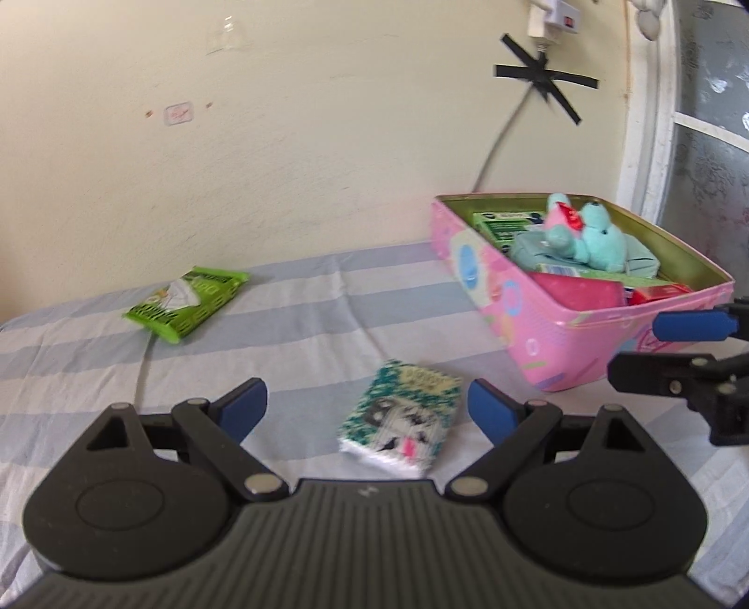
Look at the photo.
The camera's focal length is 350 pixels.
Could you work out the distance between the small teal-and-white patterned pack at x=402, y=418 and the striped bedsheet at x=290, y=328, in centimetres? Just the number.
Answer: 15.7
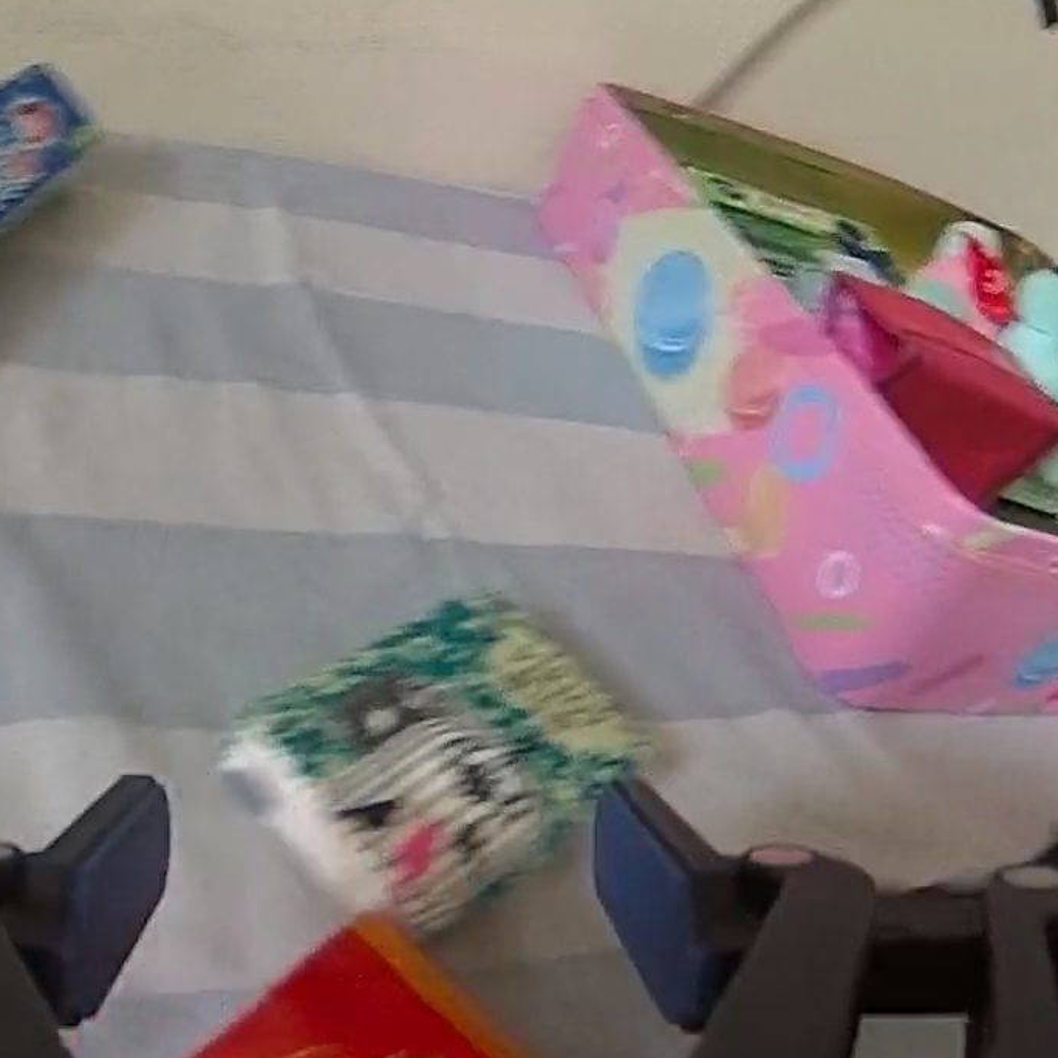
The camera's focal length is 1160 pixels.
Could you work out the distance between the green-patterned tissue pack at x=438, y=754 and the pink cardboard box at x=806, y=464, in centimetres? Just the number.
Answer: 16.4
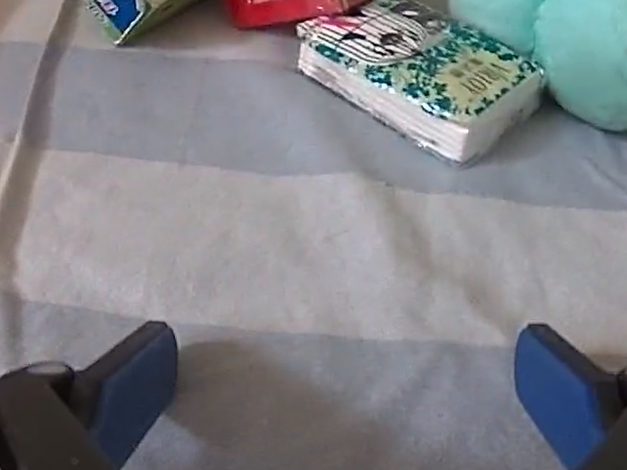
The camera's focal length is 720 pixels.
Could you work out the distance between the tissue pack at x=419, y=80 and the teal plush toy at x=592, y=22, in centimetres? Just the number.
Answer: 6.2
